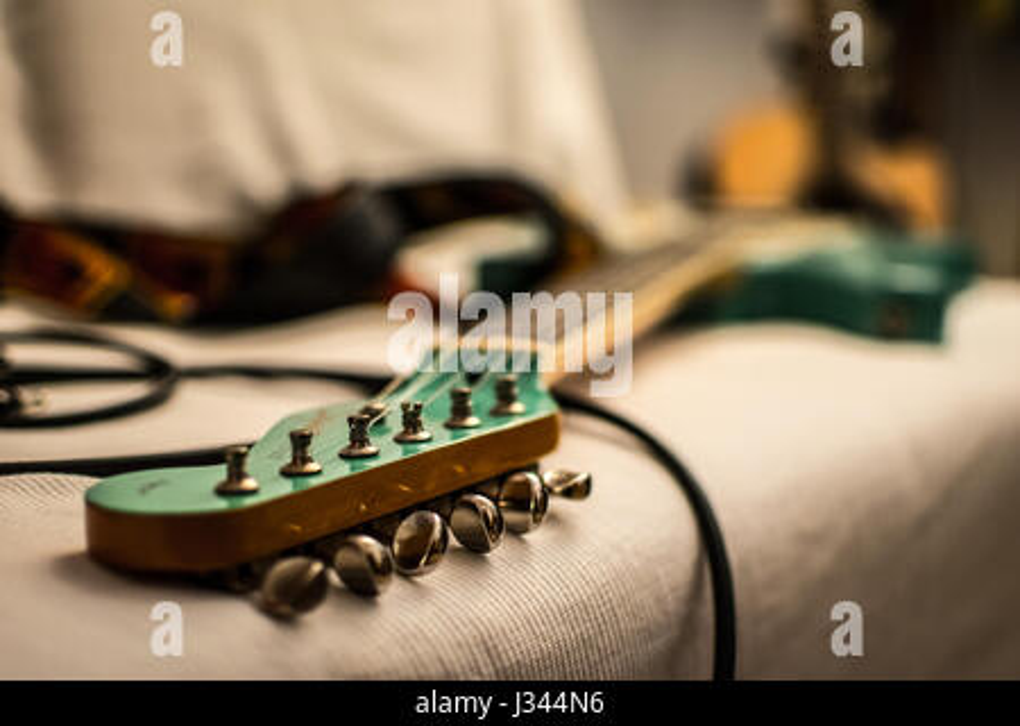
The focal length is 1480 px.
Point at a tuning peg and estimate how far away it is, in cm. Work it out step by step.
Location: (295, 586)
Edges: (264, 604), (325, 568)
Apparent span = √((325 − 264)² + (604 − 568)²) = 71 px
Physical span ≈ 1.7 cm
Depth = focal length × physical span ÷ apparent span = 1480 × 1.7 ÷ 71 = 35.4 cm
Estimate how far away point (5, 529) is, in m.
0.401
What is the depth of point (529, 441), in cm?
43.4
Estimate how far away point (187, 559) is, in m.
0.349
